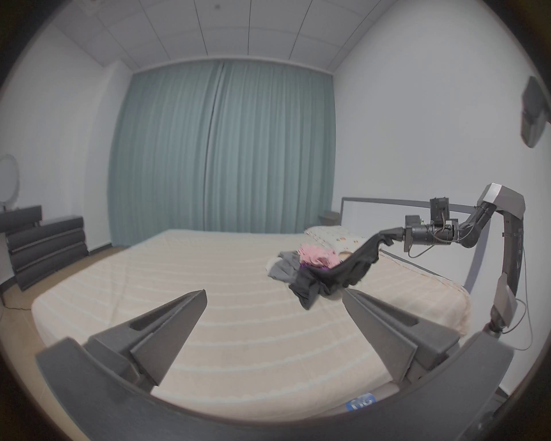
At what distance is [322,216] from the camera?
2028 millimetres

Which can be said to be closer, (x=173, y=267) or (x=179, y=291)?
(x=179, y=291)

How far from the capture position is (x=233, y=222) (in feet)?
5.98

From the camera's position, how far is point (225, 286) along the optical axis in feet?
1.93

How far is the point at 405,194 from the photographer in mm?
879

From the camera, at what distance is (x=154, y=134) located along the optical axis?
1.47m

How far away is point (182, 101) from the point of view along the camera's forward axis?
1.46 meters

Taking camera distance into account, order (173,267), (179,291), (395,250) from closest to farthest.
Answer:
(179,291) → (173,267) → (395,250)

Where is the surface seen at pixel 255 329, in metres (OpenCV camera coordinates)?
(-0.059, 0.325, 0.382)

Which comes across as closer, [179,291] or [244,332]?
[244,332]

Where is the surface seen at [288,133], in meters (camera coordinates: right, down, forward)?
(0.180, -1.137, 1.771)

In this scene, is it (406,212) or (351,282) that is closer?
(351,282)

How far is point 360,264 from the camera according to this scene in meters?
0.45

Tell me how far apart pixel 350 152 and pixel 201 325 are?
199.4 cm

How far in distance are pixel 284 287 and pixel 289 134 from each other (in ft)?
6.03

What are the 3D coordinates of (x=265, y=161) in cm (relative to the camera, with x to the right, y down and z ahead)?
(-11.7, -73.4, 177.6)

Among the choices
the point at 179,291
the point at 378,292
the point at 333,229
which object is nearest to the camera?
the point at 179,291

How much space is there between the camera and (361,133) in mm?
1343

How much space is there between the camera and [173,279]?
1.876 ft

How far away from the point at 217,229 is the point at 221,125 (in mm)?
1320

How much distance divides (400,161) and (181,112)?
2.48m

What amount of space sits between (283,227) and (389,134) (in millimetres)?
1555

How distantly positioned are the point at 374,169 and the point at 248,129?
1501 mm
